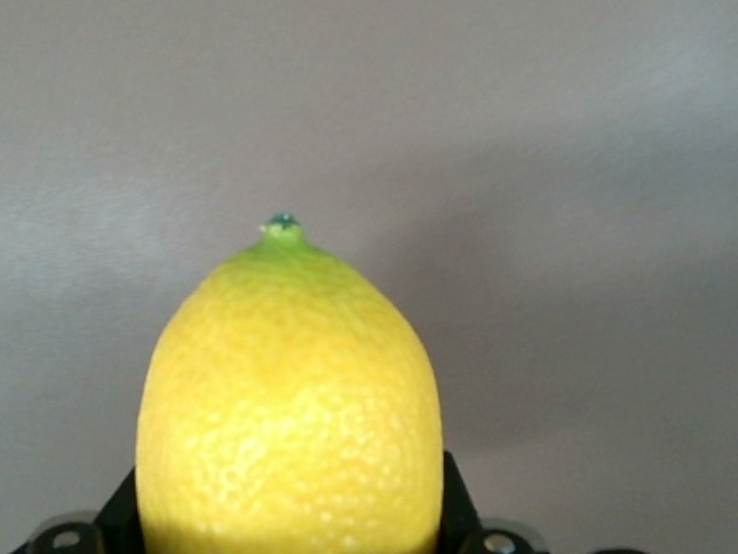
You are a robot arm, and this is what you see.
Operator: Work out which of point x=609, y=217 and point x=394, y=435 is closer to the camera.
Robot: point x=394, y=435
